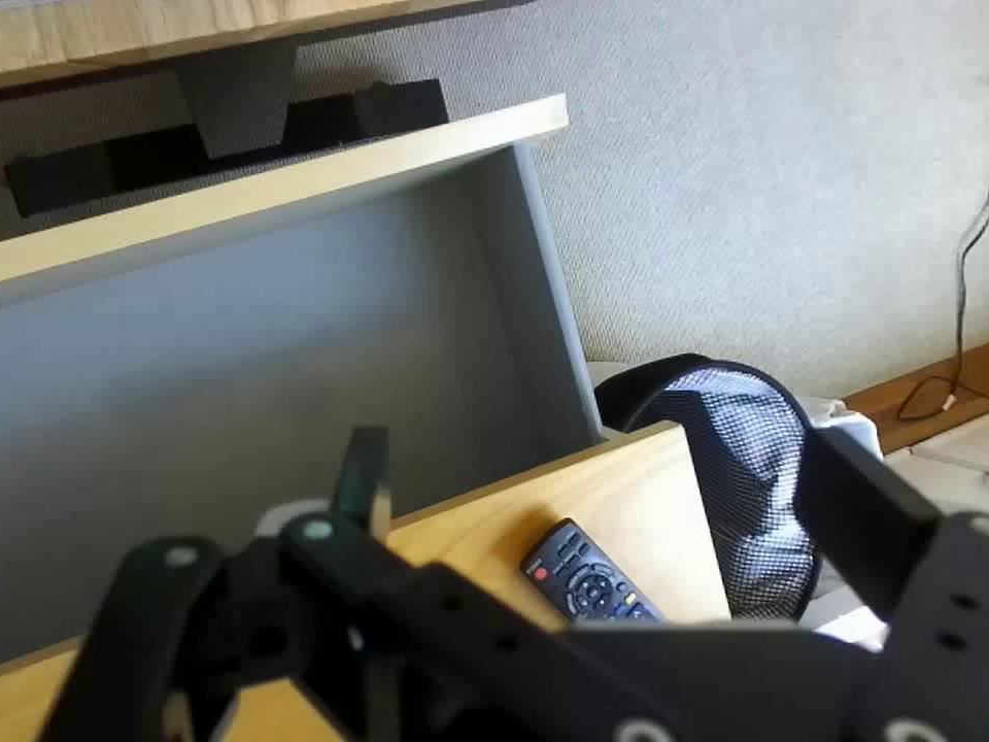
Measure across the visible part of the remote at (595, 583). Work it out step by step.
Physical span: about 4.7 cm
Opposite edges: (566, 614), (615, 564)
Span in pixels = sqrt((615 - 566)^2 + (614 - 564)^2) = 70 px
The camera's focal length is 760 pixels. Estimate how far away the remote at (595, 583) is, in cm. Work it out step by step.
Distance = focal length * physical span / span in pixels = 760 * 4.7 / 70 = 51.0 cm
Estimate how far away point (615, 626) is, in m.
0.099
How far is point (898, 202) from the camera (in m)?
1.407
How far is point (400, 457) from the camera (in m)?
0.742
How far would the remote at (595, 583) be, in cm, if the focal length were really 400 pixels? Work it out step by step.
Distance = focal length * physical span / span in pixels = 400 * 4.7 / 70 = 26.9 cm
